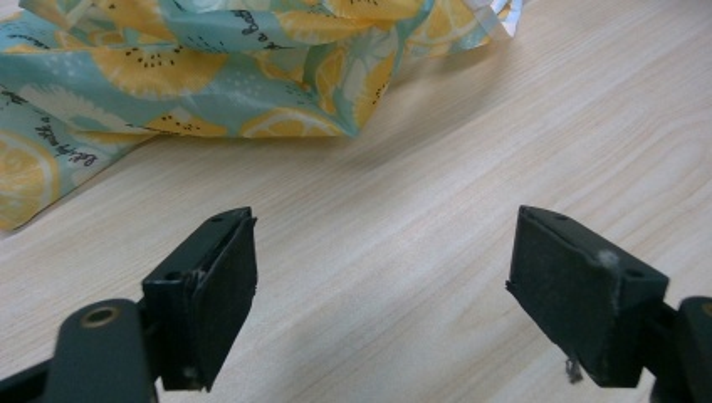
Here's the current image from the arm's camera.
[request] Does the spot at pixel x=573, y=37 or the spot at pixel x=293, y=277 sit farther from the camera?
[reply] the spot at pixel x=573, y=37
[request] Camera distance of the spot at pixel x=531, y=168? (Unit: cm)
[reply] 16.7 centimeters
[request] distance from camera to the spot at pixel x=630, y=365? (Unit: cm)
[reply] 6.7 centimeters
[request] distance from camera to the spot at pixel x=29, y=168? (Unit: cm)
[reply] 16.4 centimeters
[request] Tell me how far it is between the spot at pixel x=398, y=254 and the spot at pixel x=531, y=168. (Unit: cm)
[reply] 7.7 centimeters
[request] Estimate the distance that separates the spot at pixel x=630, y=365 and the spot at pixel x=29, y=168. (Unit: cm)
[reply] 22.6 centimeters
